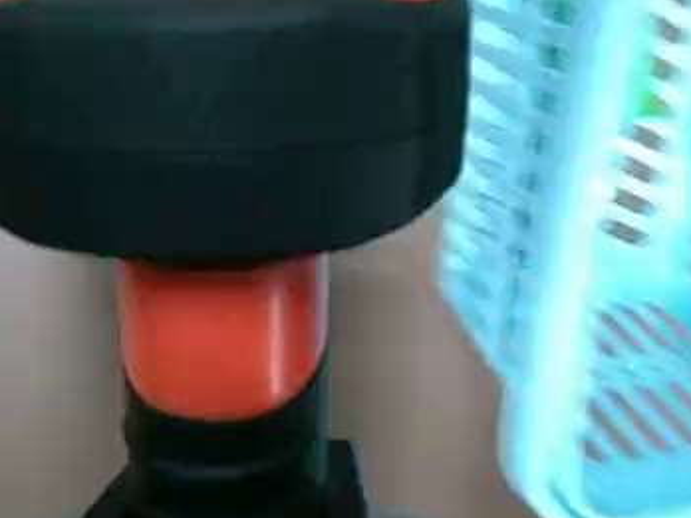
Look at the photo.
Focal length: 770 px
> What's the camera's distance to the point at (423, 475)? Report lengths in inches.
22.0 inches
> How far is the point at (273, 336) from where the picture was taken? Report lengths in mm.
107 millimeters
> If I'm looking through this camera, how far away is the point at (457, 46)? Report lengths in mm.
91 millimeters
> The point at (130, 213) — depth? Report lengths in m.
0.085 meters
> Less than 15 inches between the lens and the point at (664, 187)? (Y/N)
N
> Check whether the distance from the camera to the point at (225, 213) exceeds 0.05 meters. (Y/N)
Y
